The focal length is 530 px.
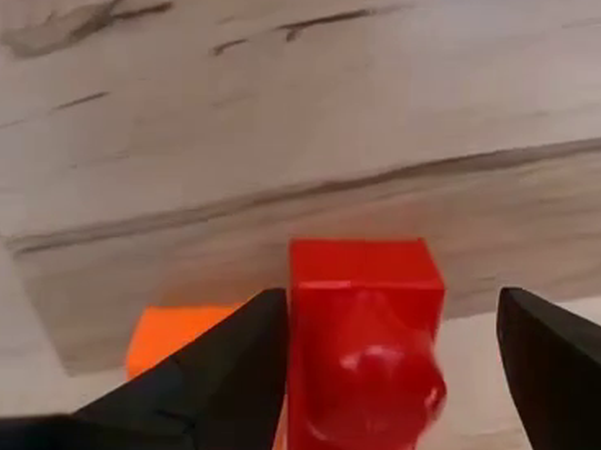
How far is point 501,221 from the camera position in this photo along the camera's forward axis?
0.395ft

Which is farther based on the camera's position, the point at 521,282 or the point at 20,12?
the point at 521,282

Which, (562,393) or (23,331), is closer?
(562,393)

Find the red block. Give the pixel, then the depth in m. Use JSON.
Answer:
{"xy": [364, 357], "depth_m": 0.094}

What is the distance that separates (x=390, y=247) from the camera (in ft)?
0.39

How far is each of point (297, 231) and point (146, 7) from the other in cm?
5.4

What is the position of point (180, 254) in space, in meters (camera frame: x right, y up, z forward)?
(-0.027, -0.007, 0.123)

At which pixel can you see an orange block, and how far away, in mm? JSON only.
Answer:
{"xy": [164, 331], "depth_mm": 122}

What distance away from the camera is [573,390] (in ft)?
0.24

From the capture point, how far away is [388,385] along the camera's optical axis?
9.5 cm

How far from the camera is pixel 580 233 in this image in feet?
0.40

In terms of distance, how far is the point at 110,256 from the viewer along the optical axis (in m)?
0.12

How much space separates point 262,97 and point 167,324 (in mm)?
55

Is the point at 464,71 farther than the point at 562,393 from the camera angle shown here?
Yes

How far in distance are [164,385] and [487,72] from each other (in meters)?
0.08

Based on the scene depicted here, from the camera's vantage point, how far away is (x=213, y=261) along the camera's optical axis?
0.407 ft

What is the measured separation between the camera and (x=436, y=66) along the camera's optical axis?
0.340ft

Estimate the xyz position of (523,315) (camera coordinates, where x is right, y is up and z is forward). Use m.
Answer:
(0.039, -0.016, 0.090)

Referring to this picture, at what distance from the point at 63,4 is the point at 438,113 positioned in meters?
0.07
